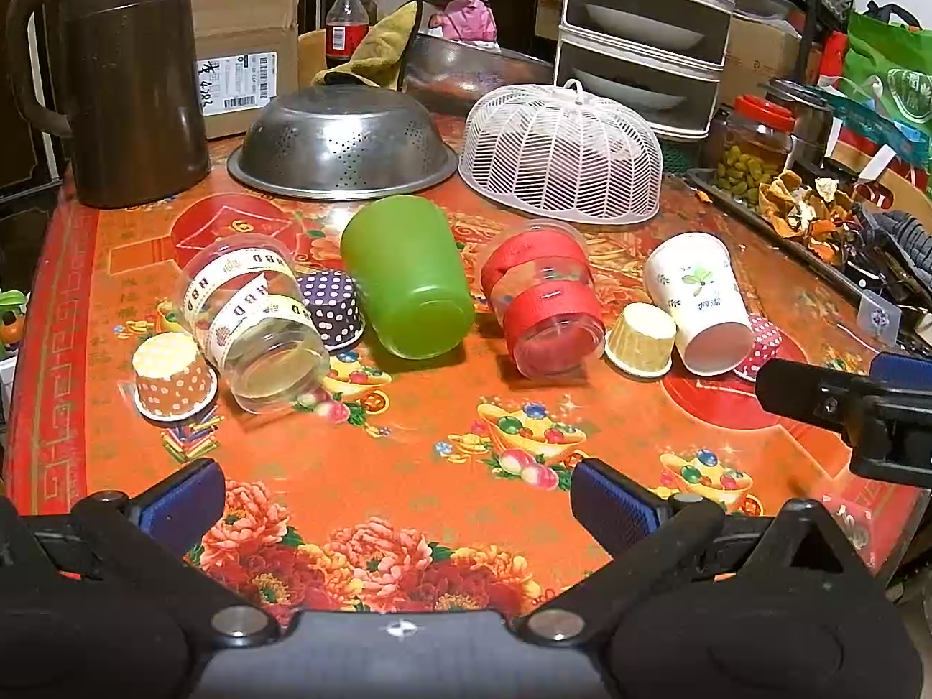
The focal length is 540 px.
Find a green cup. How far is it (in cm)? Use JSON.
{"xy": [407, 277], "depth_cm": 28.9}
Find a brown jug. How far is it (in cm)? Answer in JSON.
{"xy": [123, 75], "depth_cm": 41.4}
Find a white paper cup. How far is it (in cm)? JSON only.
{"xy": [700, 302], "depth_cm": 29.7}
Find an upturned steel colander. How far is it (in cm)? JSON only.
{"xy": [343, 143], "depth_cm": 49.0}
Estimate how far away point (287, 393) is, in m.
0.283
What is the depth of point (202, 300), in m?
0.261
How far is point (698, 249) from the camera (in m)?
0.318
